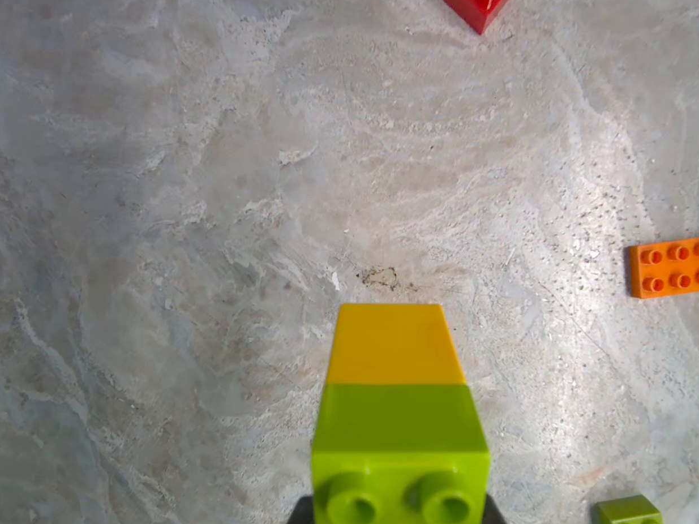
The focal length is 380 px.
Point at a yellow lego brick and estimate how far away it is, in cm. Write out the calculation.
Location: (392, 339)
Edges: (333, 344), (453, 344)
Size in pixels = 453 - 333 = 120 px
Real size ≈ 3.0 cm
Distance = focal length × real size / size in pixels = 380 × 3.0 / 120 = 9.5 cm
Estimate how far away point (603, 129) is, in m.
0.239
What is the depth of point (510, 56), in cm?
23.8
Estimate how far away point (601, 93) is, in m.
0.237
